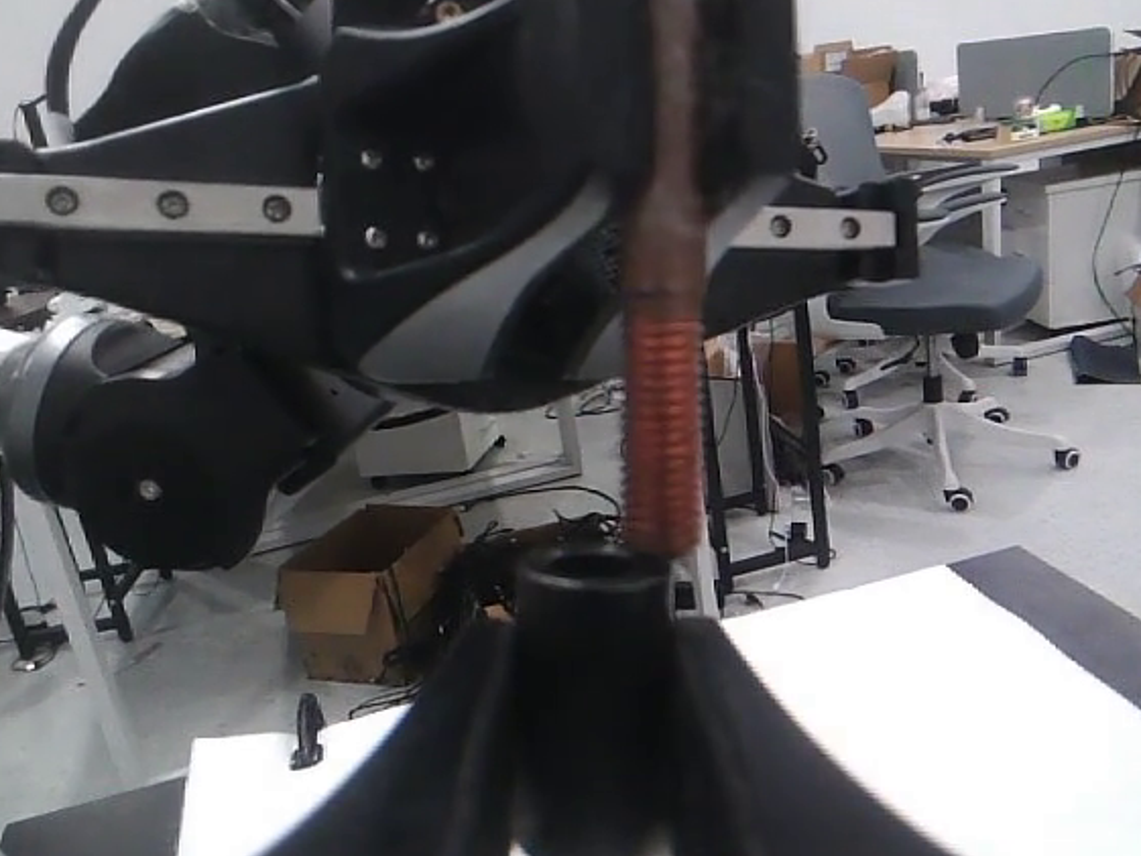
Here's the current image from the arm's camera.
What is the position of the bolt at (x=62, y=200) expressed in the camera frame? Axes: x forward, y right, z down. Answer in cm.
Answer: (15.9, -8.4, -3.5)
